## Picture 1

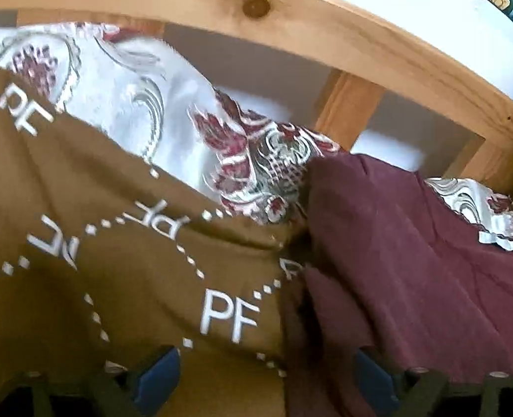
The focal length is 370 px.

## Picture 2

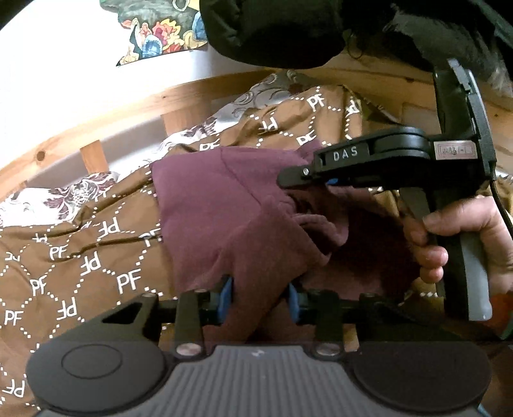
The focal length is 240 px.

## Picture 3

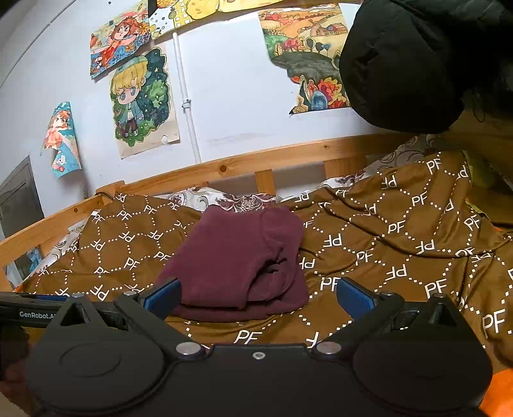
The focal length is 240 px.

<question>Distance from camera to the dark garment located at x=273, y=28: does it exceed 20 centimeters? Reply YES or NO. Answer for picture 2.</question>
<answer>YES</answer>
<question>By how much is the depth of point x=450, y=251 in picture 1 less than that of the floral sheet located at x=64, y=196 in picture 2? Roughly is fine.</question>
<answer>8 centimeters</answer>
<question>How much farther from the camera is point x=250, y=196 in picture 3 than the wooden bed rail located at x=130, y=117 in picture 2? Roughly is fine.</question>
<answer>26 centimeters</answer>
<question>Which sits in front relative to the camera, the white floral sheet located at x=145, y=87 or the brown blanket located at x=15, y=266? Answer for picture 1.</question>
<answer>the brown blanket</answer>
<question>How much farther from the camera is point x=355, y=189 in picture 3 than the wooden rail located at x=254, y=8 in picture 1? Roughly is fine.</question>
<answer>21 centimeters</answer>
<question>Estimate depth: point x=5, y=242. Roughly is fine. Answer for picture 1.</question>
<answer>approximately 14 centimeters</answer>
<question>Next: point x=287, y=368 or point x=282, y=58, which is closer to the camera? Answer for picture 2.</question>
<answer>point x=287, y=368</answer>
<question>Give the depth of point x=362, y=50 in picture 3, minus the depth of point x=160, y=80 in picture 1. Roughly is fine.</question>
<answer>8 centimeters</answer>
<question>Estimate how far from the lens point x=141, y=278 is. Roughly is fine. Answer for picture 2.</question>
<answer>approximately 24 centimeters</answer>
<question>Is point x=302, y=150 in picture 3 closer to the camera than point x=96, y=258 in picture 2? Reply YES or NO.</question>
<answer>NO</answer>
